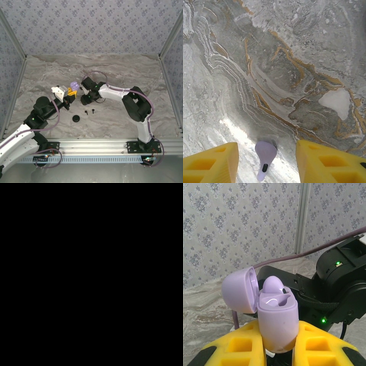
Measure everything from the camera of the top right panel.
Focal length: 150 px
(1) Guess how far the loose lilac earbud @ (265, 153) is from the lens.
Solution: 0.110 metres
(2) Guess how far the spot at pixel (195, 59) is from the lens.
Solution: 0.118 metres
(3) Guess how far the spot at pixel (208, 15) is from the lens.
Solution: 0.113 metres
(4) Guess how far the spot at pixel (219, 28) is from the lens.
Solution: 0.112 metres
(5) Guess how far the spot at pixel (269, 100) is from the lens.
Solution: 0.111 metres
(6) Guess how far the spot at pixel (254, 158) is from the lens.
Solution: 0.117 metres
